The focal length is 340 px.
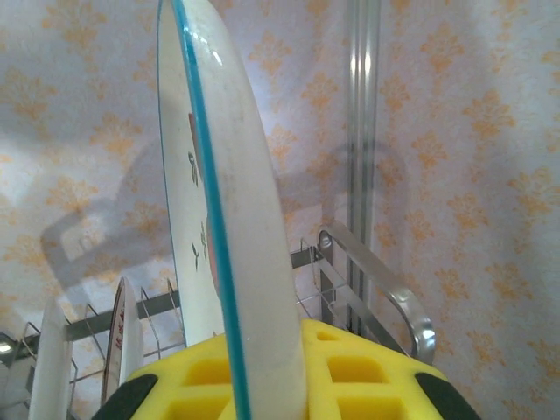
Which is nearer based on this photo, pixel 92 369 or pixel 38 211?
pixel 38 211

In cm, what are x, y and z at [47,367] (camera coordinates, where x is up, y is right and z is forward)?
(-10.9, -16.1, 23.1)

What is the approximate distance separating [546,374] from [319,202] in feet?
1.229

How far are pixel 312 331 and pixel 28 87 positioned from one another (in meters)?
0.422

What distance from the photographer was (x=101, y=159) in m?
0.420

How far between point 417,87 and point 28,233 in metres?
0.523

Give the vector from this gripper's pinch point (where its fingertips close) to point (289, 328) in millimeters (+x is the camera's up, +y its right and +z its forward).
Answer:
(16, 0, -40)

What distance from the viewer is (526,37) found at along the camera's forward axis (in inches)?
11.98

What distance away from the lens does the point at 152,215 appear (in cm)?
48.1

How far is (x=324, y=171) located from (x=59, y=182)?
1.231ft

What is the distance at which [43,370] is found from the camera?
226mm

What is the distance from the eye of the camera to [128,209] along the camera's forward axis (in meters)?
0.462

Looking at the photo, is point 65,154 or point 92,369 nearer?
point 65,154

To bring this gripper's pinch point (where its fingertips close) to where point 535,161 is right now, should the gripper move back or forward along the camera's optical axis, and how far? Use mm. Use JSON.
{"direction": "forward", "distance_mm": 236}

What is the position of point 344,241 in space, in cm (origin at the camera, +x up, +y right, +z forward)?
(-3.9, 6.9, 38.9)

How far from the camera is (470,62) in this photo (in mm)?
359

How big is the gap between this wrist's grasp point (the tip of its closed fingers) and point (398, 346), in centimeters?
27.5

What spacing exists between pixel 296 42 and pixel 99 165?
0.300 m

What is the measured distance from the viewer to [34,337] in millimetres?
374

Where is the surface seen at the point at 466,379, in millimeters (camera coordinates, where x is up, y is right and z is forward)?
(-262, 279, 516)

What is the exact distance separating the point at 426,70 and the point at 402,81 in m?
0.044

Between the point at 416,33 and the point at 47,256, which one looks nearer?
the point at 416,33

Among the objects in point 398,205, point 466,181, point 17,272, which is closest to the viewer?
point 466,181

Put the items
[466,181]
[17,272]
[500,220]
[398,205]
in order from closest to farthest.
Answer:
[500,220], [466,181], [17,272], [398,205]

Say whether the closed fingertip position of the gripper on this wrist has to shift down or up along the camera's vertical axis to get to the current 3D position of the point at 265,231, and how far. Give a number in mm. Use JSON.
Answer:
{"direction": "up", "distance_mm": 31}

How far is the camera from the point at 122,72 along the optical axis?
1.274 feet

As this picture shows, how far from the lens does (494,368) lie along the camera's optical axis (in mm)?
459
